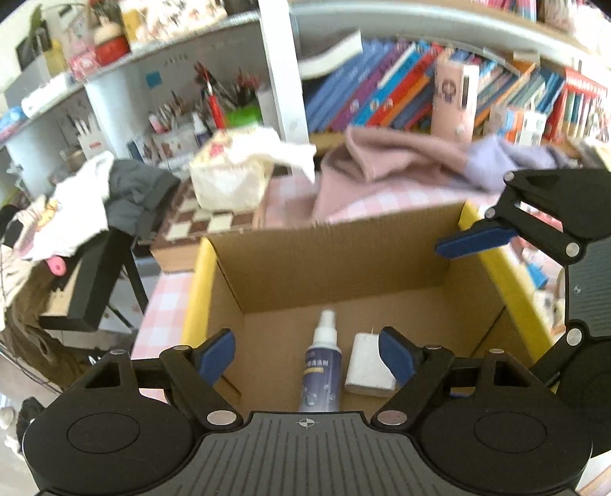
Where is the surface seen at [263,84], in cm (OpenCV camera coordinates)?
(-8.4, -32.7, 50.8)

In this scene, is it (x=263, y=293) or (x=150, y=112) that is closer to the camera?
(x=263, y=293)

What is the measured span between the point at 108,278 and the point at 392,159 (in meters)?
0.50

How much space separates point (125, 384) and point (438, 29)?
80.5 centimetres

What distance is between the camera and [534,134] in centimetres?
45.4

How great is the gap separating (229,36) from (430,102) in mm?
502

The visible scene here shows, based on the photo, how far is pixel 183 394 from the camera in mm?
65

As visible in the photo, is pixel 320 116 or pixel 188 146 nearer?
pixel 320 116

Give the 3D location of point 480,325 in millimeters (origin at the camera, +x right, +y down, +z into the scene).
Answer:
(157, 67, 218)

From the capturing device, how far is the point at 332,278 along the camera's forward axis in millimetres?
280

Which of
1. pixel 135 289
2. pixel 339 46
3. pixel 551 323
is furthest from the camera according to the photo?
pixel 135 289

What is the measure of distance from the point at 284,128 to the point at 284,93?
0.206 ft

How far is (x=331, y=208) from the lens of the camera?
41.0 centimetres

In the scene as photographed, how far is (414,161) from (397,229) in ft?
0.79

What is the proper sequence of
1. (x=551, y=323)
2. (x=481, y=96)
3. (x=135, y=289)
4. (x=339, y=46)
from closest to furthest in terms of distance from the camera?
(x=551, y=323) → (x=339, y=46) → (x=481, y=96) → (x=135, y=289)

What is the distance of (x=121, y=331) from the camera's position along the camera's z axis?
1035mm

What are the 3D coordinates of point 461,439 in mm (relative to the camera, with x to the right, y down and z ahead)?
(33, 40, 45)

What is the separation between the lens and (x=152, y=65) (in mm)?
595

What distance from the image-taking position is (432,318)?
277 mm

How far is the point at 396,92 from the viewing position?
48.6cm

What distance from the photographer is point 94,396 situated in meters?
0.06

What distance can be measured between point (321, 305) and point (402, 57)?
18.49 inches

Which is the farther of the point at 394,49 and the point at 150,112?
the point at 150,112
